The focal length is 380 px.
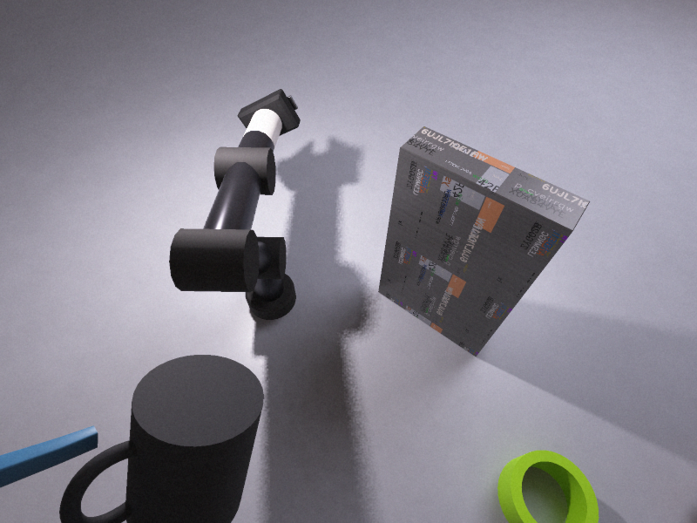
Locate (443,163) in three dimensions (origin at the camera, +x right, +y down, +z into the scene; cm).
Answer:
(10.1, -10.5, 40.3)

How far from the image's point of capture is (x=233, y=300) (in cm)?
66.2

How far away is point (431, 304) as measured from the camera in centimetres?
58.9

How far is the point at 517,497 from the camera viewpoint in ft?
1.50

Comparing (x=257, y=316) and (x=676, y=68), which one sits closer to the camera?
(x=257, y=316)

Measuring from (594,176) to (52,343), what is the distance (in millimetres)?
1117

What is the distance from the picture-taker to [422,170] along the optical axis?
420 mm

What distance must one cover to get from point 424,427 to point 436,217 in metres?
0.31

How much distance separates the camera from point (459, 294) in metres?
0.53

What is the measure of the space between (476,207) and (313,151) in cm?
57.6

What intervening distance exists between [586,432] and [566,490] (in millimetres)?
93

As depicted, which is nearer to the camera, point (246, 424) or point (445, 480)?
point (246, 424)

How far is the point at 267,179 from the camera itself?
0.49 metres

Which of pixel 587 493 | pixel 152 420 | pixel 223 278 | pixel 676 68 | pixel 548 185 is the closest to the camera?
pixel 152 420

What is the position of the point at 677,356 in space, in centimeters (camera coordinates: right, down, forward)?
(53.3, 15.5, 61.2)

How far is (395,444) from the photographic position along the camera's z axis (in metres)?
0.53

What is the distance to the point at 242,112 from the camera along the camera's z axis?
24.05 inches
